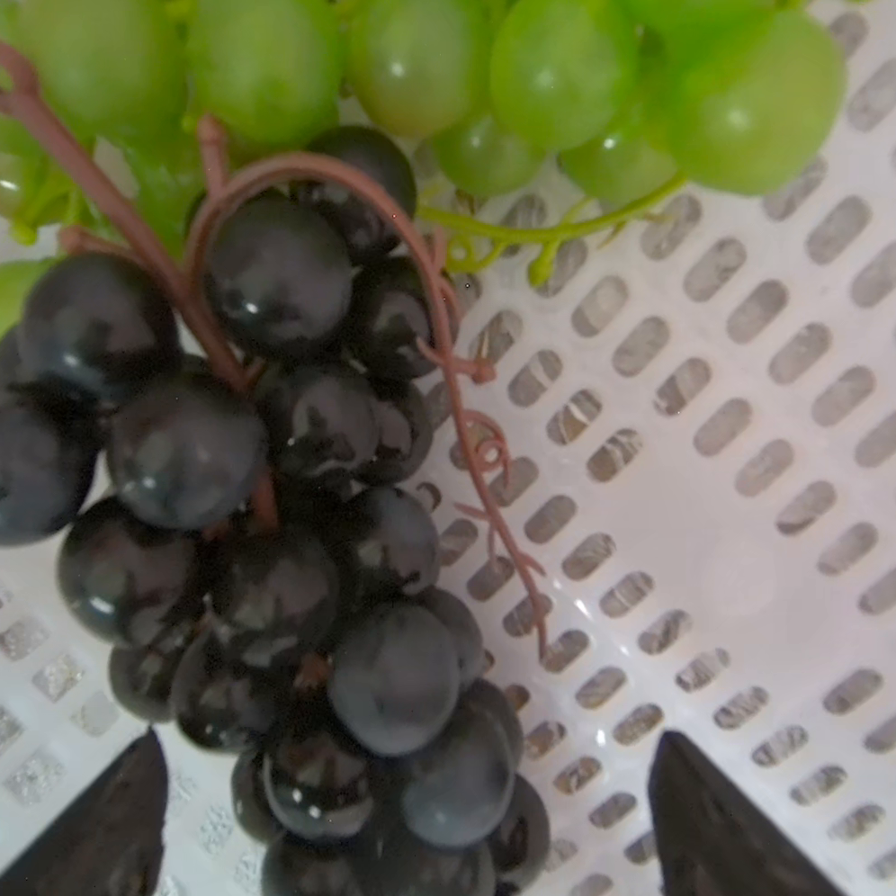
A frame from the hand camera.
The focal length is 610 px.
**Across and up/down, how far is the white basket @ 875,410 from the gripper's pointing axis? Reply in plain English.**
Shift 7.8 centimeters to the right and 4.5 centimeters up.

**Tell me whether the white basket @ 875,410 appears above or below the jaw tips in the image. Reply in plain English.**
The white basket @ 875,410 appears above the jaw tips in the image.

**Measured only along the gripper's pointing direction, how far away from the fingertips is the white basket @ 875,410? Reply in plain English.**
Close to 2.8 centimeters.

